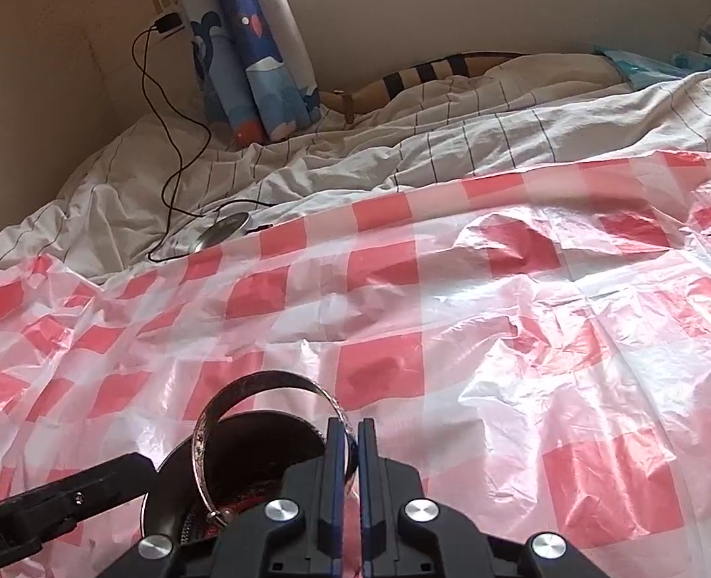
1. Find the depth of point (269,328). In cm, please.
31.1
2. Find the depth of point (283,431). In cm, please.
18.6
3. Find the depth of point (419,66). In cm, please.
81.4
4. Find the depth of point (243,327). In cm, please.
32.5
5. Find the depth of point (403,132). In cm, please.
64.0
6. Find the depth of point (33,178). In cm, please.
69.9
